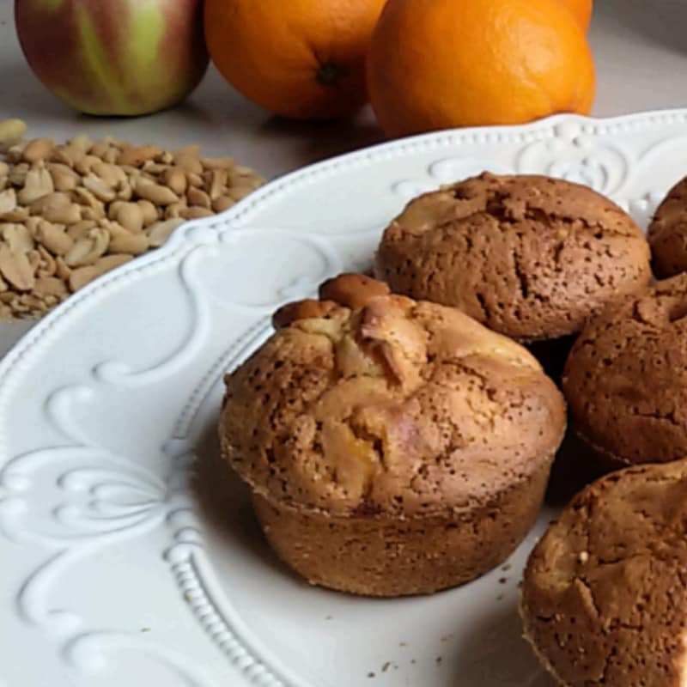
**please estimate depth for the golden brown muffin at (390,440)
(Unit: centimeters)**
around 38.3 centimeters

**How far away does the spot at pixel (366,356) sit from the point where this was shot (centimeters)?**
around 39.4 centimeters

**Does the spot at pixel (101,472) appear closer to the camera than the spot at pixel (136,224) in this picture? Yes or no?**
yes

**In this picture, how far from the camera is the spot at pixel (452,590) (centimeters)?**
around 40.2 centimeters

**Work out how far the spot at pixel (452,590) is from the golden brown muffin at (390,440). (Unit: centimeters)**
around 4.1 centimeters

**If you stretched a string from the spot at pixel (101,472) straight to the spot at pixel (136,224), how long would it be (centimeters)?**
around 14.9 centimeters

